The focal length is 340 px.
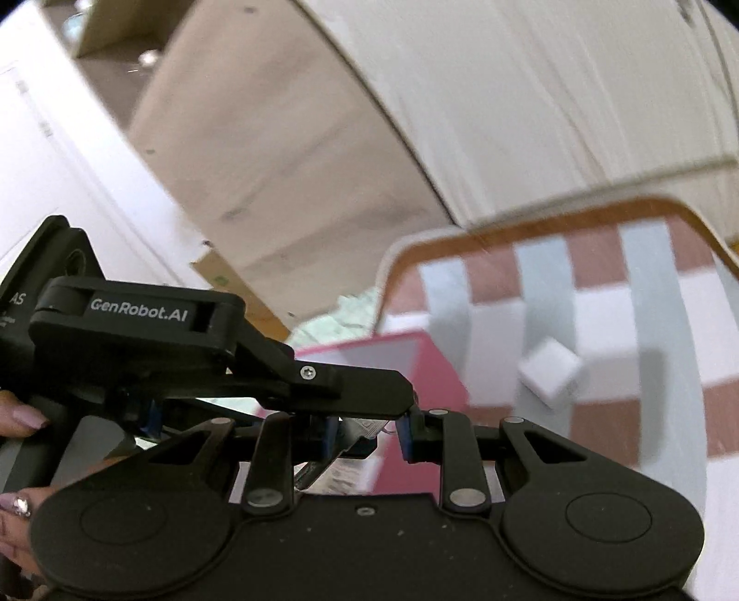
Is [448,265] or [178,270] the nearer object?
[448,265]

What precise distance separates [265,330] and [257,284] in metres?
0.313

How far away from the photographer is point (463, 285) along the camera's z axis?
43.8cm

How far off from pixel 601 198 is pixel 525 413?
0.821 feet

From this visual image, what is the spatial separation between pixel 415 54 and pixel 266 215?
0.354 metres

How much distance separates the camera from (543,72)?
22.8cm

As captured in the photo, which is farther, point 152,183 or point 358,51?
point 152,183

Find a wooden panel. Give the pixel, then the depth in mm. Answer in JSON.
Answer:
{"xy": [276, 138], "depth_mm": 418}

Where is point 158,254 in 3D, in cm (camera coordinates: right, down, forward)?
(-94.3, -30.6, 135.2)

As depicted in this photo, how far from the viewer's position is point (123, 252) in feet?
4.022

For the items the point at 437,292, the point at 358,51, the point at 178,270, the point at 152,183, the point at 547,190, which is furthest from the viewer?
the point at 178,270

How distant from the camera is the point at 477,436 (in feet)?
0.292

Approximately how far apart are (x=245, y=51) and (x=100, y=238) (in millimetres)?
1294

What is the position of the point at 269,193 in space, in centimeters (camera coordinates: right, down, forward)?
(-14.9, -20.1, 49.6)

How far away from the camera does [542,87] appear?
0.240m

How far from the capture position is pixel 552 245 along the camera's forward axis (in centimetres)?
35.7

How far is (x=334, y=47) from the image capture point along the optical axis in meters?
0.299

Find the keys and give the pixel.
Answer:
(358, 432)

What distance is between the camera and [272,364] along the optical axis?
0.329ft
